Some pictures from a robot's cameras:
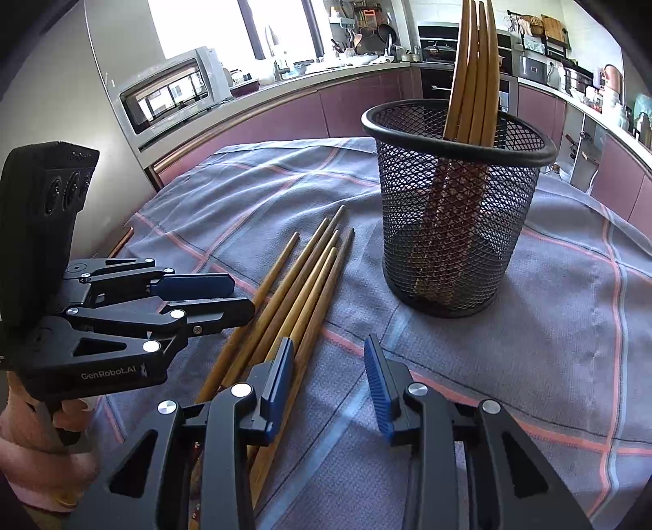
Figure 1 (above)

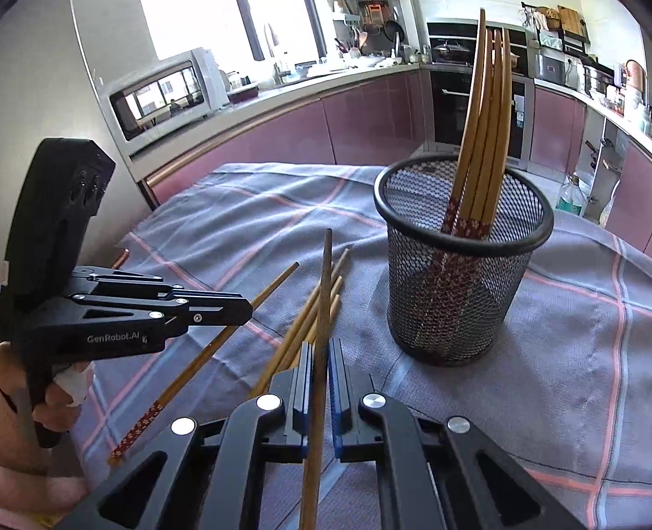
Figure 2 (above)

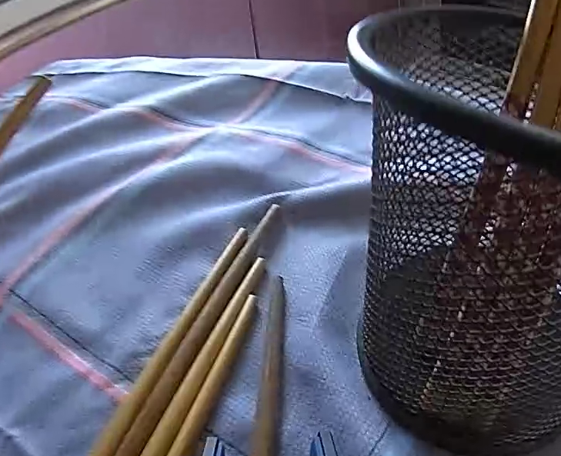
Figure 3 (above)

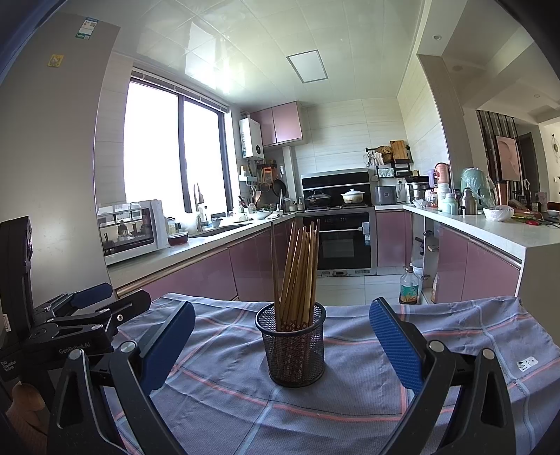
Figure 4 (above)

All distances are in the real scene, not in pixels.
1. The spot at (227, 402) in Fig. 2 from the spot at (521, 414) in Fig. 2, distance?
Best guess: 18.6 cm.
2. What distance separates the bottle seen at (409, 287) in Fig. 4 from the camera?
It's roughly 148.9 cm from the lens.
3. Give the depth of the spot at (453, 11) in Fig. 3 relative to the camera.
Roughly 11.6 cm from the viewpoint.
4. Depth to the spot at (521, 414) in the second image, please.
The depth is 11.0 cm.
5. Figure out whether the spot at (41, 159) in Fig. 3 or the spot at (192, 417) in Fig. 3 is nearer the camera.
I'd say the spot at (192, 417) in Fig. 3.
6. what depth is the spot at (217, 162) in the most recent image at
I'd say 239.3 cm.
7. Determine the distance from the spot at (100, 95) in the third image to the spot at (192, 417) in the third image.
Just about 28.2 cm.
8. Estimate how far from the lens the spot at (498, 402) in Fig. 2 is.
Roughly 12.1 cm from the viewpoint.
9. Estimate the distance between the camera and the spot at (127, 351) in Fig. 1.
I'd say 7.0 cm.
